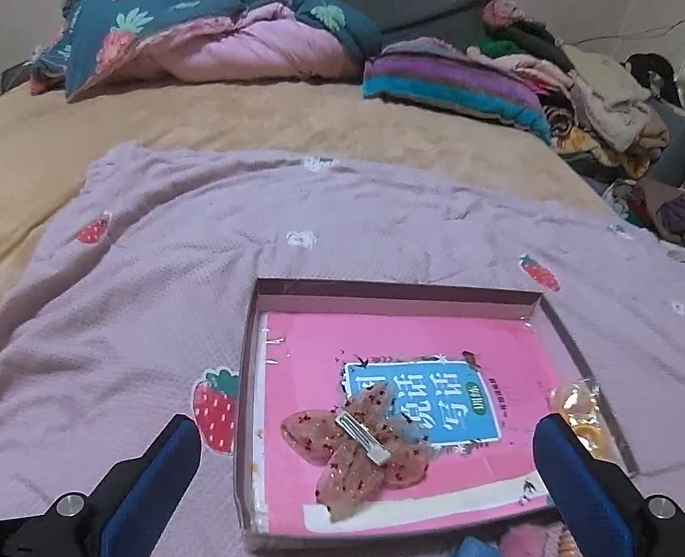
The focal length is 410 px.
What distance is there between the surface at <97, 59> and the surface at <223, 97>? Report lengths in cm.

43.8 centimetres

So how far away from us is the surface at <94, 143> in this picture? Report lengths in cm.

69.2 centimetres

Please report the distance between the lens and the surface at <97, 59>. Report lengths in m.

0.915 metres

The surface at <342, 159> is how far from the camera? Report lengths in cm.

67.9 centimetres

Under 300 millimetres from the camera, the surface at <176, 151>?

no

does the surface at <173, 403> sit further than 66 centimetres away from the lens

no

